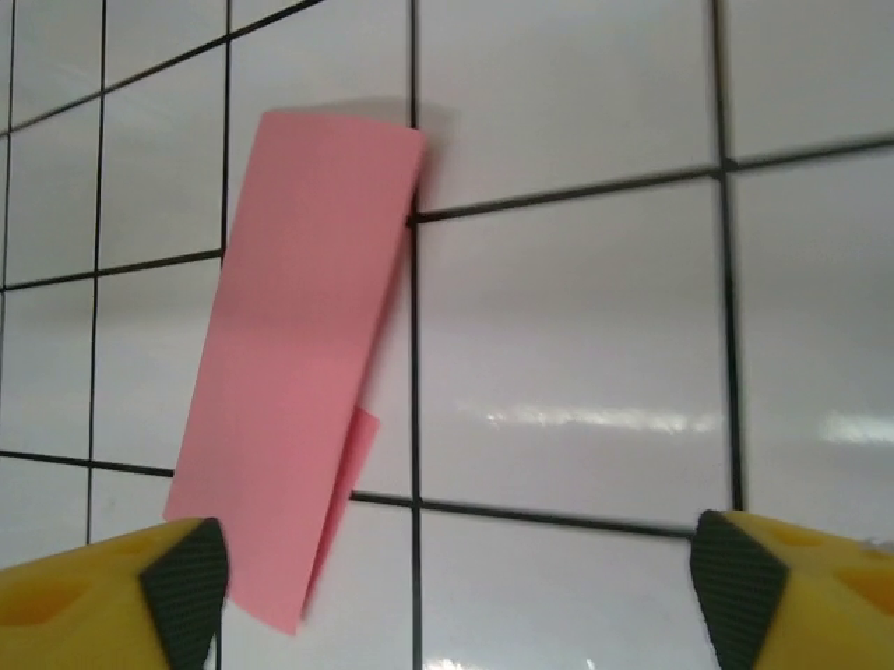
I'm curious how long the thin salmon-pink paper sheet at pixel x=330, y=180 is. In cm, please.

approximately 20.3 centimeters

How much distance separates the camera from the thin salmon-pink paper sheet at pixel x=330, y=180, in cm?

approximately 21.6 centimeters

